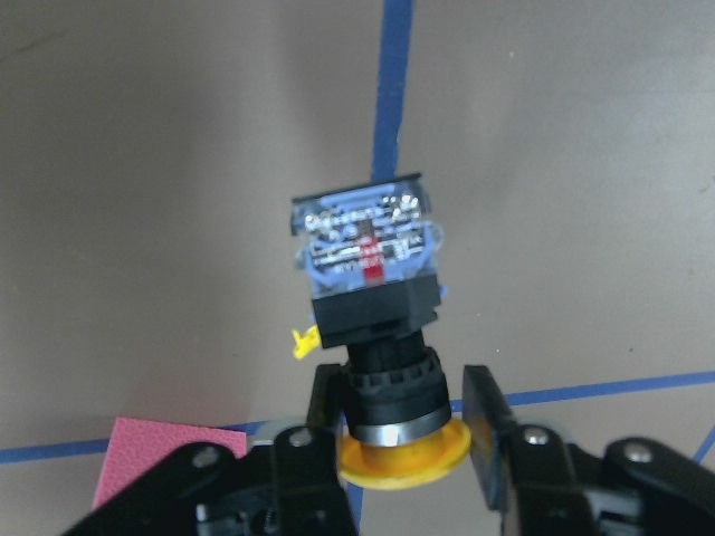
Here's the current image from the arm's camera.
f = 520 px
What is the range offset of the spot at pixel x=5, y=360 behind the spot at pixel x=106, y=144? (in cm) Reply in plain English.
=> The gap is 3.9 centimeters.
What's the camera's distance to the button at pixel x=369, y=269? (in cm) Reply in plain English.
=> Roughly 12.9 centimeters.
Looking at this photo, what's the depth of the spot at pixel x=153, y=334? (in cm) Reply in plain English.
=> That's 21.9 centimeters.
